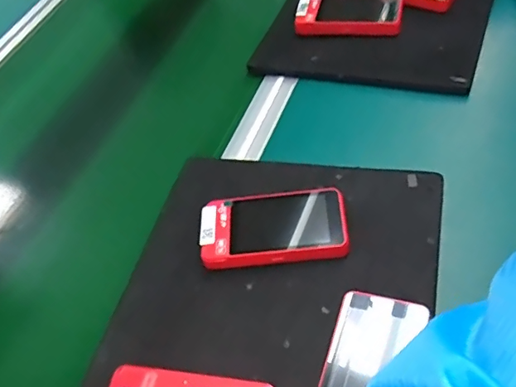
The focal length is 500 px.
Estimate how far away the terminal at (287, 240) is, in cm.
41.5
